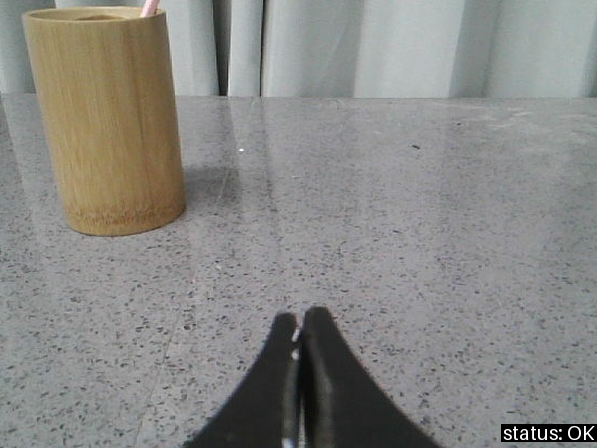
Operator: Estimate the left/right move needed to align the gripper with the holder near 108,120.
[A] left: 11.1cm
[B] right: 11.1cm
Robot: [A] left: 11.1cm
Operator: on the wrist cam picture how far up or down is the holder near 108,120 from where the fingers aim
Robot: up: 1.0cm
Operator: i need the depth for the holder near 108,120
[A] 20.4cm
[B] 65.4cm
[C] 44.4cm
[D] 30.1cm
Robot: [D] 30.1cm
